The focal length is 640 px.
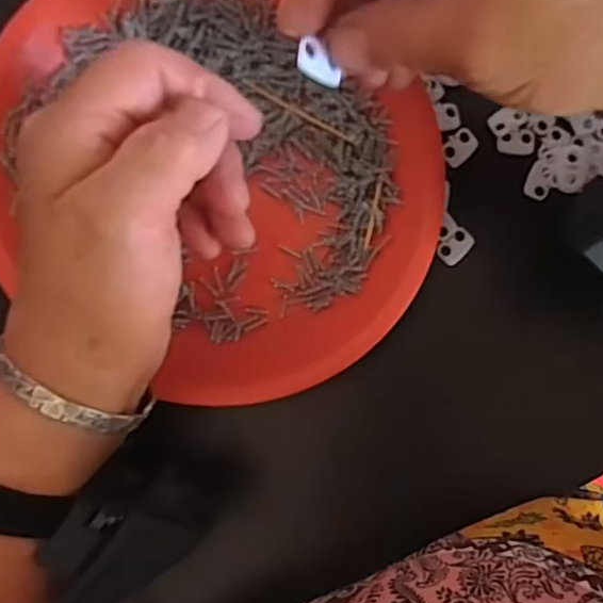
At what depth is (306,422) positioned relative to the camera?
15.72 inches

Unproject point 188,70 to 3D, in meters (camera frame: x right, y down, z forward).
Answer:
(-0.033, -0.074, 0.250)

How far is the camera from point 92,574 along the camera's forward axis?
253 millimetres

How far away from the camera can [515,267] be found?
0.386 metres

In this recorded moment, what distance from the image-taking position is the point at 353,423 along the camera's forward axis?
0.401 metres

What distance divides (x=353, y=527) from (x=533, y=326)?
6.66 inches

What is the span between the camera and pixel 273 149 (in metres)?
0.329

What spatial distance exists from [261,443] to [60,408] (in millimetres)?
174

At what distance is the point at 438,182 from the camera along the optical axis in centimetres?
29.7

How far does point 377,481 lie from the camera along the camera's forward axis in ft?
1.293

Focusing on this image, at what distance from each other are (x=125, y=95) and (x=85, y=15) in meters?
0.110

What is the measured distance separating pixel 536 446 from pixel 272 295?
0.186 m

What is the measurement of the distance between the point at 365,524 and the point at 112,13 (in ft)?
0.955

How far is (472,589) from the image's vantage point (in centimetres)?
22.0

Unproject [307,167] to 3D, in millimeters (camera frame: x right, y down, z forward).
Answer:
(8, -59, 328)

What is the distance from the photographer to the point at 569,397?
36.5 cm

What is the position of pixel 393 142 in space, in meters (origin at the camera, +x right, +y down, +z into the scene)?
(0.047, -0.070, 0.313)
